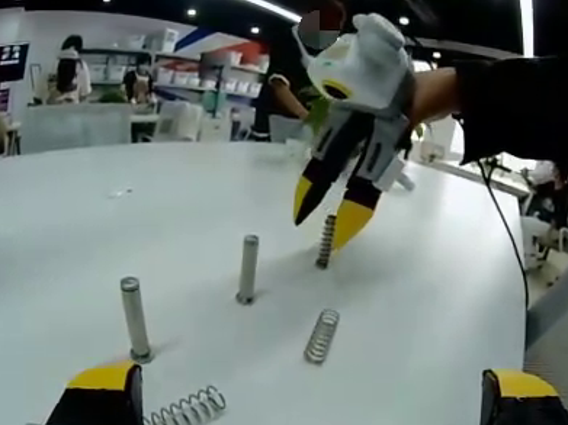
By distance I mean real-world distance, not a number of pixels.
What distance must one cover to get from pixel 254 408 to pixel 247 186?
504 millimetres

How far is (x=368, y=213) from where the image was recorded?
26.7 centimetres

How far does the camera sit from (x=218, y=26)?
4.154 m

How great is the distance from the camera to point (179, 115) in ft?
9.150

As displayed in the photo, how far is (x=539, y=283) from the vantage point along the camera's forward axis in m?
1.945

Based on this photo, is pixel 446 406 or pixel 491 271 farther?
pixel 491 271

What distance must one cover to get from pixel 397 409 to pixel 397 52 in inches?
10.05

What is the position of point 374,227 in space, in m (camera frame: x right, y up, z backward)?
(0.148, -0.023, -0.493)

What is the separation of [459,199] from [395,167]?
796 millimetres

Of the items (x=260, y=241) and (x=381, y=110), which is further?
(x=260, y=241)

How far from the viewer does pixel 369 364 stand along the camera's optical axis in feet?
0.636

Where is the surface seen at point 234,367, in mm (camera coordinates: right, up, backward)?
(-34, -99, -179)

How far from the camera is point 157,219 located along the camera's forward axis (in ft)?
1.299

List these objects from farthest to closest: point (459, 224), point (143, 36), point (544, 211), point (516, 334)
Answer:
point (143, 36) > point (544, 211) > point (459, 224) > point (516, 334)

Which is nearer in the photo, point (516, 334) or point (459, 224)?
point (516, 334)

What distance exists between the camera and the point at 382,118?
25.6 cm

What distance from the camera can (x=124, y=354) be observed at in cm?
17.0

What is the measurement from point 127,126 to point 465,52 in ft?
15.218

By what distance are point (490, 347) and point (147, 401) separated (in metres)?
0.274

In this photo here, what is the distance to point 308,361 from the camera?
0.192m

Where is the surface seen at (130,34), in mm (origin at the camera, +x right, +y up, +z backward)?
(-2312, 2594, -3529)

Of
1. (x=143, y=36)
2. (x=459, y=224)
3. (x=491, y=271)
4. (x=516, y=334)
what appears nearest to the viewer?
(x=516, y=334)

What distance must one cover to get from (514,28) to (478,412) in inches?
172.08
